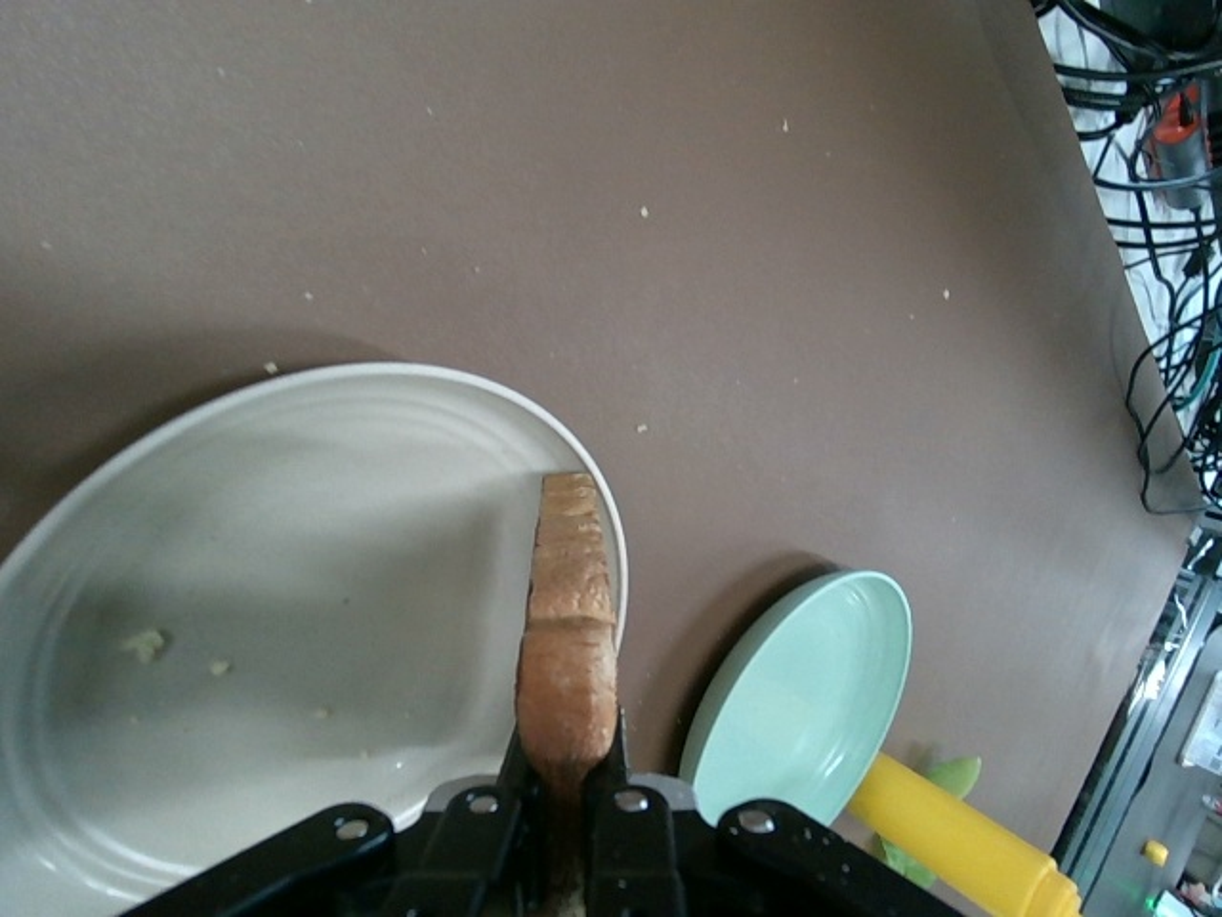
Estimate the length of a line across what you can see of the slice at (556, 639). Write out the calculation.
True size ≈ 1.7 cm
Opposite edges: (524, 639), (613, 639)
Size in the image = 613 - 524 = 89 px
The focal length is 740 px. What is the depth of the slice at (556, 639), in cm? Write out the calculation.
Distance from the camera = focal length × true size / size in the image = 740 × 1.7 / 89 = 14.1 cm
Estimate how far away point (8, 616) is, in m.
0.168
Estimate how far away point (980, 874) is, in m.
0.449
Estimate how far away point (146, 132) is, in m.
0.170
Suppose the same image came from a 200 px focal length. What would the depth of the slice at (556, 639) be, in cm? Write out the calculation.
Distance from the camera = focal length × true size / size in the image = 200 × 1.7 / 89 = 3.8 cm
